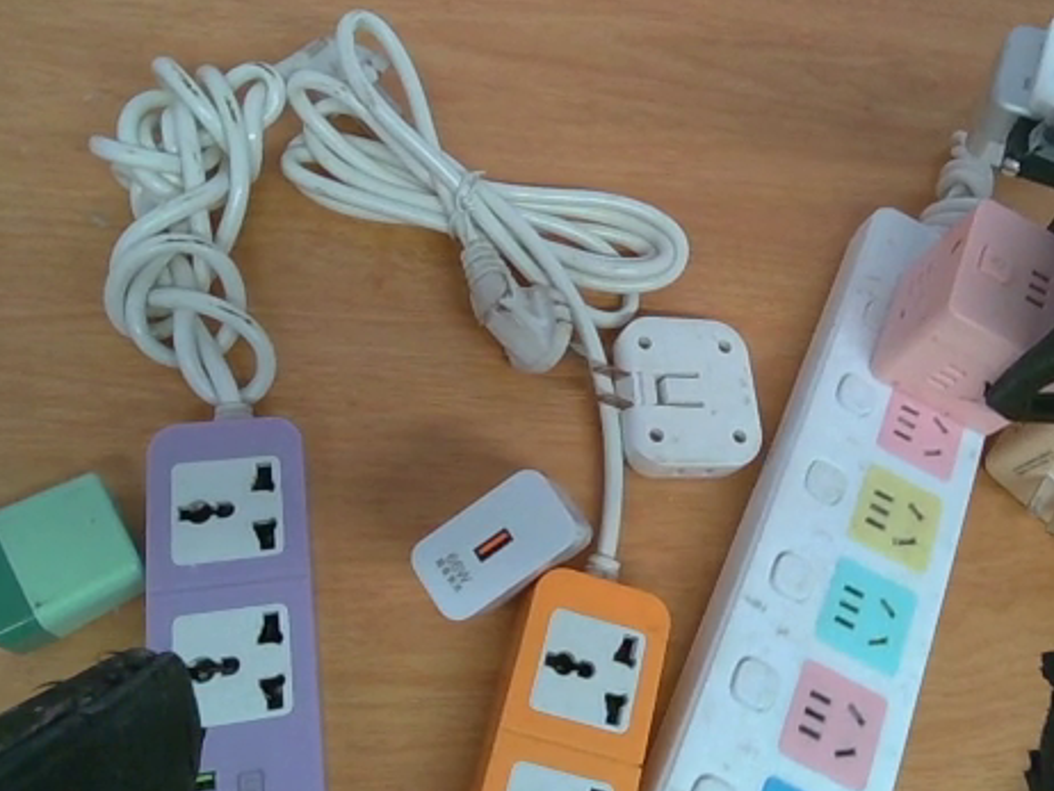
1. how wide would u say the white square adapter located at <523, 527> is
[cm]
3 cm.
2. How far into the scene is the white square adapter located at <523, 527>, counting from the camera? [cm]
28 cm.
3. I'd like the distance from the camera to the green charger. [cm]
27 cm.
